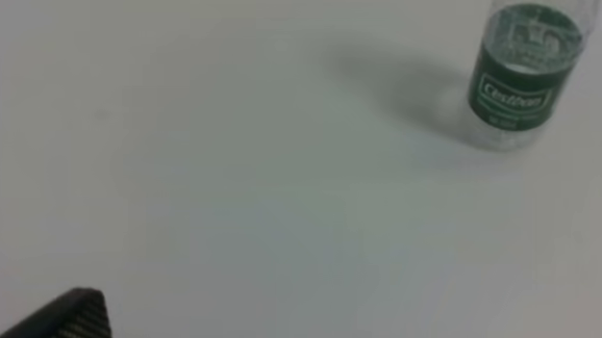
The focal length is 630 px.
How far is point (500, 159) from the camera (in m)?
0.424
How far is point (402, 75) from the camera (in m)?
0.471
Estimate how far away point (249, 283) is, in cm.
36.4
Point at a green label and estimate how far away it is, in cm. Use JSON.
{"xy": [516, 89], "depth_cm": 37.8}
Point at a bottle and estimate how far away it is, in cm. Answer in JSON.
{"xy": [542, 22], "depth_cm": 34.3}
